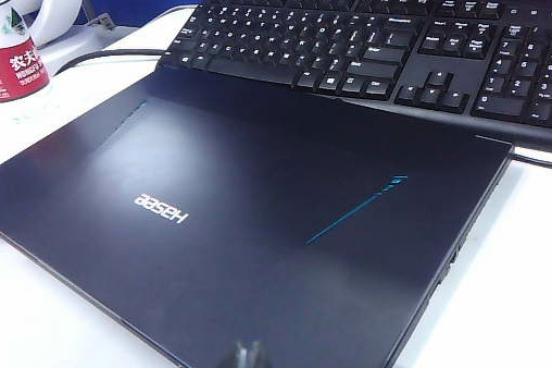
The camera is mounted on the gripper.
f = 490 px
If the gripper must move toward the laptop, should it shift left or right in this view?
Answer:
left
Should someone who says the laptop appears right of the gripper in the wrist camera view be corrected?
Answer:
yes
